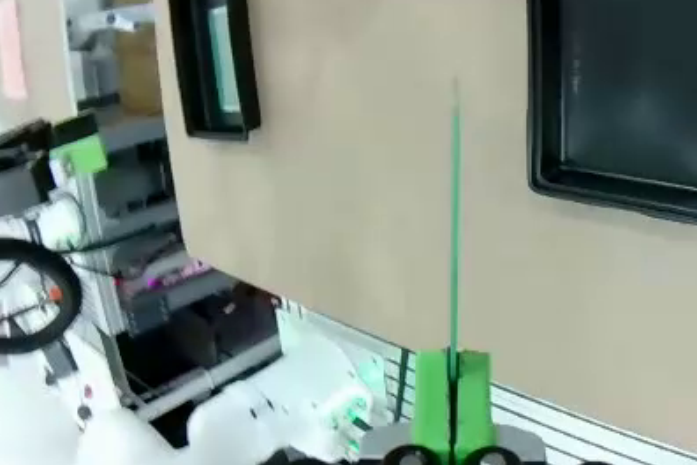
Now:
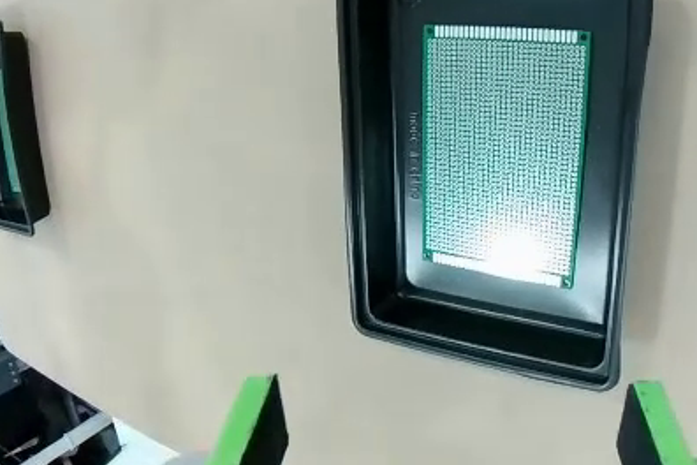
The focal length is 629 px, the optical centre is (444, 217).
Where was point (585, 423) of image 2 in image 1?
[695, 267]
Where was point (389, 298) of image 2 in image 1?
[555, 169]
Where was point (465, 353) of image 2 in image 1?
[612, 201]
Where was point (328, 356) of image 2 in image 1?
[501, 223]
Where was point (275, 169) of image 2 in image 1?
[469, 77]
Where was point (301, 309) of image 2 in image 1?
[483, 185]
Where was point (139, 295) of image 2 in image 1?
[341, 187]
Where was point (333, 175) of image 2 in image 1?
[515, 79]
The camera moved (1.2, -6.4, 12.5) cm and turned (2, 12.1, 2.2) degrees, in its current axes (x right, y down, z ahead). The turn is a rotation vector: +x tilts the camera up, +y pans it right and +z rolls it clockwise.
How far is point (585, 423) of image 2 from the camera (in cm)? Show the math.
In image 1: (695, 267)
Lens distortion: too large to triangulate
Estimated depth ≈ 31.4 cm
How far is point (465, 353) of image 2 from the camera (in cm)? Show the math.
In image 1: (612, 201)
Lens distortion: small
With the camera's turn undone = (612, 201) rotated by (-2, -12.1, -2.2) degrees = (475, 219)
Shift in y = 219 − 353 = -134 px
Pixels from centre = 219 − 217 = 2 px
Depth = (focal length × move down − pixels from centre × move ahead) ÷ shift = (629 × (-6.4) − 2 × 12.5) ÷ (-134) = (-4025.6 − 25) ÷ (-134) = -4050.6 ÷ (-134) = 30.2 cm
